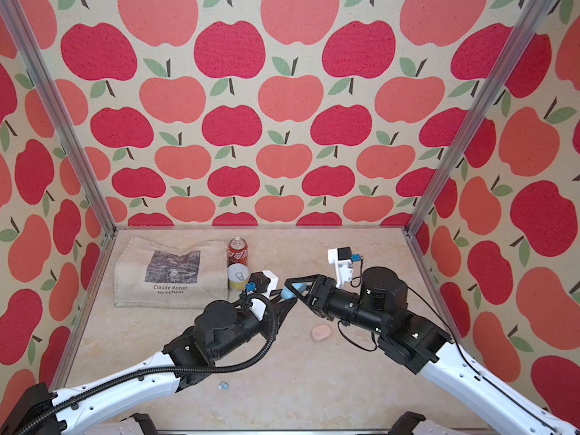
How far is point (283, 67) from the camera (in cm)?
86.6
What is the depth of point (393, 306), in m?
0.504
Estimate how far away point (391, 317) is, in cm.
51.8
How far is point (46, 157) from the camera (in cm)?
90.4
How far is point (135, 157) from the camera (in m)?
1.057
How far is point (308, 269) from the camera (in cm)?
111.1
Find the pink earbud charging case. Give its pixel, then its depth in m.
(319, 332), 0.928 m
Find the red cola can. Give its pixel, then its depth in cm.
(238, 253), 103.0 cm
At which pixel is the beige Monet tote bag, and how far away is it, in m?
(149, 273), 0.993 m
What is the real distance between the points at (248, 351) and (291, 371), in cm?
13.3
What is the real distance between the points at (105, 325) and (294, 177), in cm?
79.8
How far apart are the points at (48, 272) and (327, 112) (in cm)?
94.0
